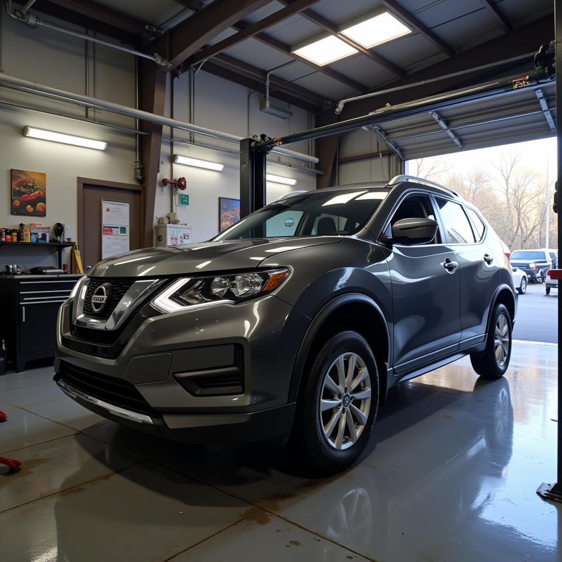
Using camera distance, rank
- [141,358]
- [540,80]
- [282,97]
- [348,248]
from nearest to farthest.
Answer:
1. [141,358]
2. [348,248]
3. [540,80]
4. [282,97]

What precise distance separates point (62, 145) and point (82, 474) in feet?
17.1

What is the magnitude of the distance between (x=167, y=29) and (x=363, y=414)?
6491mm

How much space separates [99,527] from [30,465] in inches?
31.6

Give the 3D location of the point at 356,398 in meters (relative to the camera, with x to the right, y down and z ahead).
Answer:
(0.35, 0.54, 2.17)

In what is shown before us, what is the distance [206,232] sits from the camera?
8.15 metres

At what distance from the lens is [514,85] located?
3.17 metres

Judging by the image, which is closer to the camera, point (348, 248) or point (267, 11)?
point (348, 248)

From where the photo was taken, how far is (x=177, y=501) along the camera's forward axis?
1889 millimetres

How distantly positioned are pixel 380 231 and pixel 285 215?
81 centimetres

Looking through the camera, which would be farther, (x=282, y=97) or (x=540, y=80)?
(x=282, y=97)

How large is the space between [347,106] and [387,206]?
772 centimetres

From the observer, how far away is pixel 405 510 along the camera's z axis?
183cm

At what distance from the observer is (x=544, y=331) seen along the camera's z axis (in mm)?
7016

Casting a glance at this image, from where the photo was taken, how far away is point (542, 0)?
6473mm

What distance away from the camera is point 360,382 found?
223 centimetres

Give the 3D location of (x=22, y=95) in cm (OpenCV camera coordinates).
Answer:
(-318, -228, 578)

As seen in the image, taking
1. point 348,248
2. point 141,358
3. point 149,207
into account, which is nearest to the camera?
point 141,358

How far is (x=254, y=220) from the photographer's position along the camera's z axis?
328 centimetres

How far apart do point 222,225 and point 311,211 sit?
5.62 meters

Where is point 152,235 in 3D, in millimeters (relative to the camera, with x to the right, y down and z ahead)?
(-1959, -701, 7168)

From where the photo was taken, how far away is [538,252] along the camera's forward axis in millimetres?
13180
